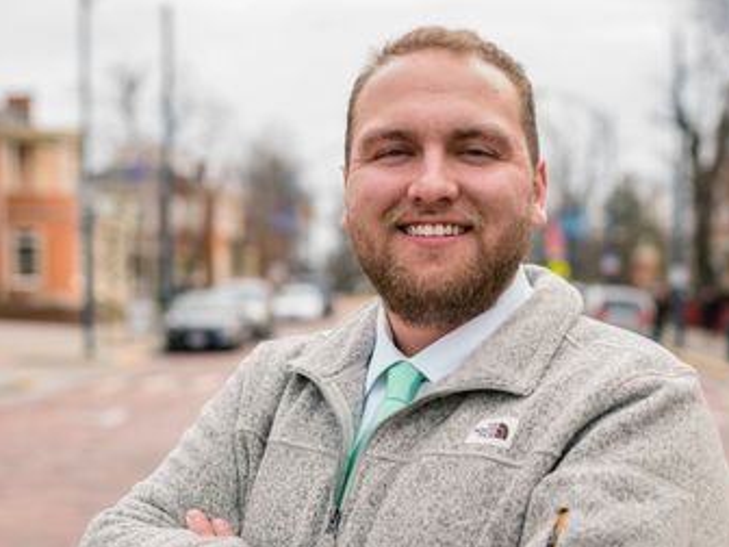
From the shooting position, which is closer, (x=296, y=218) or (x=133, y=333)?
(x=133, y=333)

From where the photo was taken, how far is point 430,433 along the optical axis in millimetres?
2141

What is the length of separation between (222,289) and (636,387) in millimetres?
40742

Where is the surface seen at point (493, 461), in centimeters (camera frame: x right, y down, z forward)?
(21, 31, 205)

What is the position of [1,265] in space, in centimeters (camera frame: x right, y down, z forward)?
(-1416, -28, 5028)

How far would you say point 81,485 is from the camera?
11392mm

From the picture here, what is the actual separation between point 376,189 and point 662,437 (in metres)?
0.67

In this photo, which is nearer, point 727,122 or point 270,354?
point 270,354

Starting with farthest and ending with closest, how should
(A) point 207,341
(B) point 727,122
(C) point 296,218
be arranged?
(C) point 296,218, (B) point 727,122, (A) point 207,341

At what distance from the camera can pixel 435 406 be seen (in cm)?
217

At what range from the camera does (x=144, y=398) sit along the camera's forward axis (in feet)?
66.5

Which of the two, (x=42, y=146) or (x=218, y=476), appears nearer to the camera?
(x=218, y=476)

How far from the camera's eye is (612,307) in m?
30.9

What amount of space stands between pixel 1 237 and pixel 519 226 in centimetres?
5028

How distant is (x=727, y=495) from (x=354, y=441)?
25.9 inches

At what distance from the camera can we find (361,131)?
227cm

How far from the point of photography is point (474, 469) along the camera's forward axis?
6.73 feet

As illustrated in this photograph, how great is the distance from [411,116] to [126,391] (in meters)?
20.0

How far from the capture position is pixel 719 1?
134 ft

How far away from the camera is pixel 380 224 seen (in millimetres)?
2272

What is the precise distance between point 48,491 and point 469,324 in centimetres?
943

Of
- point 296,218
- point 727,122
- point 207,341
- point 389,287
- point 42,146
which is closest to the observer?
point 389,287

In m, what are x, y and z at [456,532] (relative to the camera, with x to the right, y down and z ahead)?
(0.15, 0.42, 2.05)
